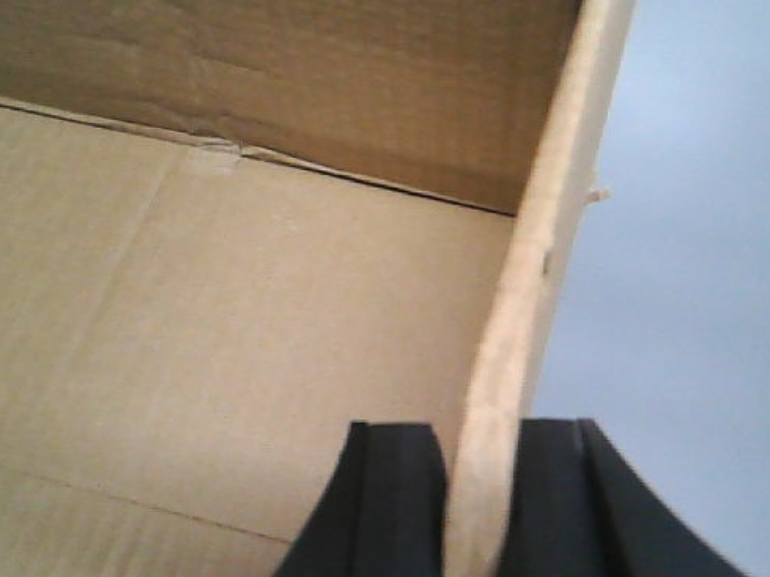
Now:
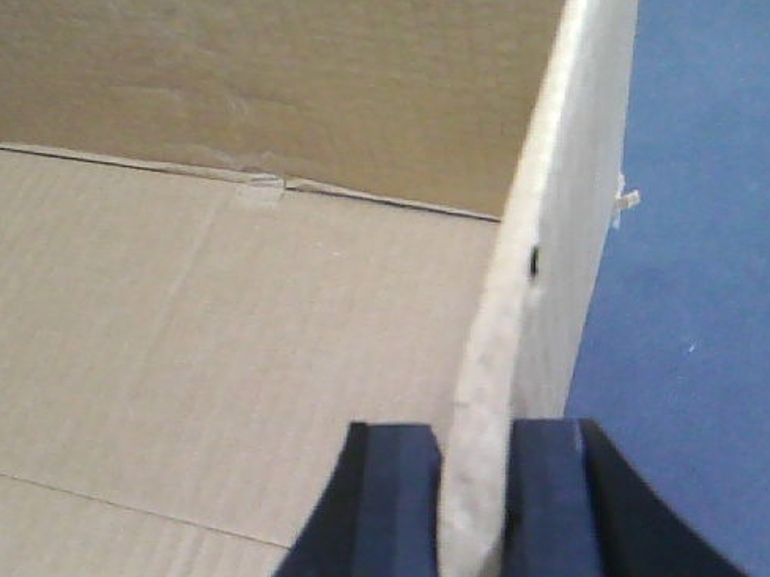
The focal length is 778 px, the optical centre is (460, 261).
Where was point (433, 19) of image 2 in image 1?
[430, 1]
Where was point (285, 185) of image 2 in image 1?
[241, 151]
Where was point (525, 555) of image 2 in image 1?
on the gripper
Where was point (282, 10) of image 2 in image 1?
out of view
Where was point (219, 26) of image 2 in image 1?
out of view
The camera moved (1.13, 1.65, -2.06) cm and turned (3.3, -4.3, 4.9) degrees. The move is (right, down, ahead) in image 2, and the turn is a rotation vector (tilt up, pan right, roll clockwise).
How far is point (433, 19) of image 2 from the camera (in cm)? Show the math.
Same point in image 1: (430, 1)
Lens distortion: small
Without the rotation = (430, 1) rotated by (-3.3, 4.3, -4.9) degrees = (469, 51)
Shift in x = 469 - 433 = 36 px
Pixels from centre = 469 - 460 = 9 px
Depth = (focal length * move right - pixels from centre * move ahead) / shift = (778 * 1.13 - 9 * (-2.06)) / 36 = (879.14 - (-18.54)) / 36 = 897.68 / 36 = 24.9 cm
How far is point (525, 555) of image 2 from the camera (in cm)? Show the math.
Same point in image 1: it moves with the camera, so can't triangulate
Estimated depth ~ 8.4 cm
